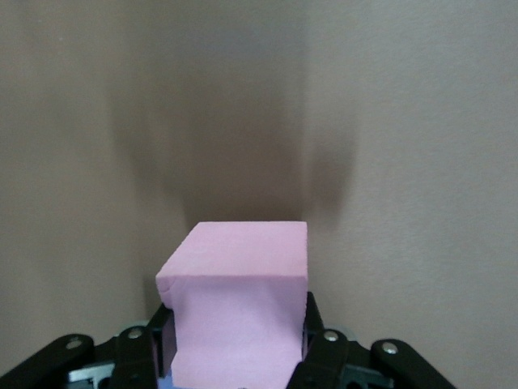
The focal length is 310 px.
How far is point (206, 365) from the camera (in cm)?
13.4
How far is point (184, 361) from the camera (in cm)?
13.4
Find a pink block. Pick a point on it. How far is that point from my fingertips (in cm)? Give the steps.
Where the fingertips would meet: pixel (241, 316), depth ≈ 16.4 cm
Pink block: pixel (232, 283), depth ≈ 12.3 cm
Forward = object depth - fingertip depth = 12.3 - 16.4 = -4.1 cm
Right of the fingertips ≈ -0.1 cm
Down from the fingertips ≈ -2.9 cm
Total distance = √(forward² + right² + down²) = √((-4.1)² + (-0.1)² + (-2.9)²) = 5.0 cm
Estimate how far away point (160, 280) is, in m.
0.126
